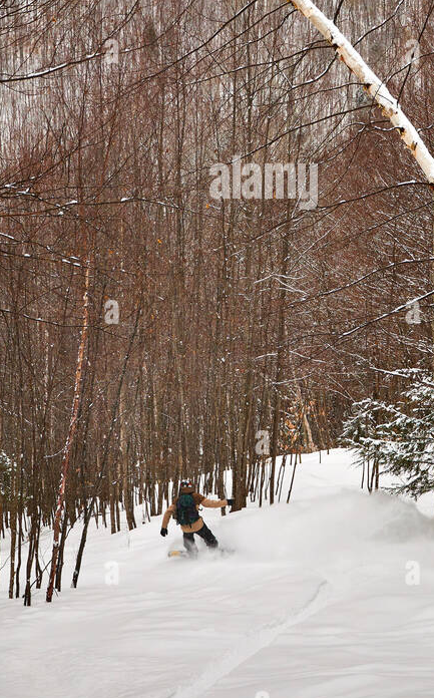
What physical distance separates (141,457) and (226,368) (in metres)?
3.58

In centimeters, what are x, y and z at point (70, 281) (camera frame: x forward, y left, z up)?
(775, 148, 70)

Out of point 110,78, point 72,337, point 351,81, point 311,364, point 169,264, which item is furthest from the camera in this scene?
point 311,364

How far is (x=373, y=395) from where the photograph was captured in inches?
523

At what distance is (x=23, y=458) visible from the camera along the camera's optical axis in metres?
10.0

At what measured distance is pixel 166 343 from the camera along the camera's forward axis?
12.6 m

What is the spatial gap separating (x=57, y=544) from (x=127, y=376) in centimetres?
433

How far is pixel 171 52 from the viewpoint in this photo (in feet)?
27.7

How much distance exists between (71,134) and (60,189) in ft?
13.1

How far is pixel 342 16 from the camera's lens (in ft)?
67.6

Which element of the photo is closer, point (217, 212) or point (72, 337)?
point (72, 337)

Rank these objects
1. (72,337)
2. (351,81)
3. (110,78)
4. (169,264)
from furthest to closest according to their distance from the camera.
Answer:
1. (169,264)
2. (72,337)
3. (110,78)
4. (351,81)

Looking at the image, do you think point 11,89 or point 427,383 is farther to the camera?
point 427,383

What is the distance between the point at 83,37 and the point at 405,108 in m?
5.62

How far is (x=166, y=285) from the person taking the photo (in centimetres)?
1219

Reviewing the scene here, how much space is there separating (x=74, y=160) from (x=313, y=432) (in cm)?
1977

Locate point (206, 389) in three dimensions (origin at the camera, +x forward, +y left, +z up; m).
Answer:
(13.08, 0.16, -0.66)

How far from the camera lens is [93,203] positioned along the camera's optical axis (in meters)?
3.89

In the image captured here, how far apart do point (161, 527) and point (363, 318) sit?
3.91 meters

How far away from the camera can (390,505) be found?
33.6ft

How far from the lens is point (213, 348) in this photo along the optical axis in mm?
12047

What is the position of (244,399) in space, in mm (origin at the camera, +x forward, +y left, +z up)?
(12090, -435, -766)

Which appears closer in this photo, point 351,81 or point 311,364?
point 351,81
